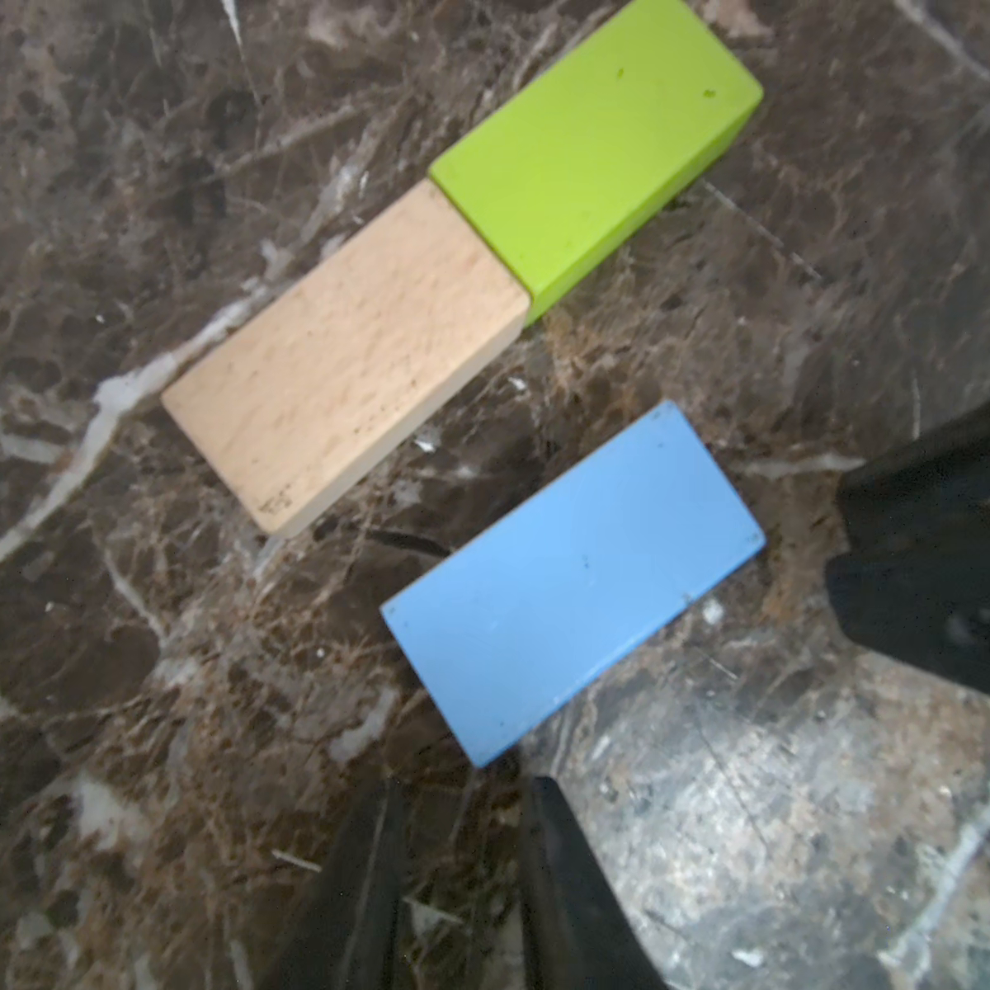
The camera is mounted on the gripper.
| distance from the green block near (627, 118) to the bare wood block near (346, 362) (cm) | 7 |
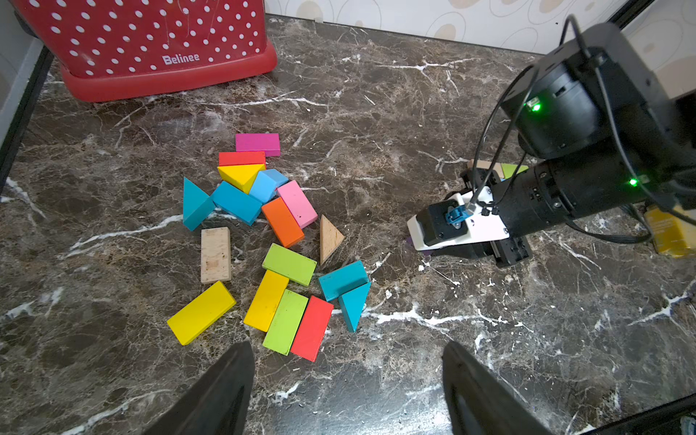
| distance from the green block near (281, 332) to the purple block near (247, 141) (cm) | 25 |
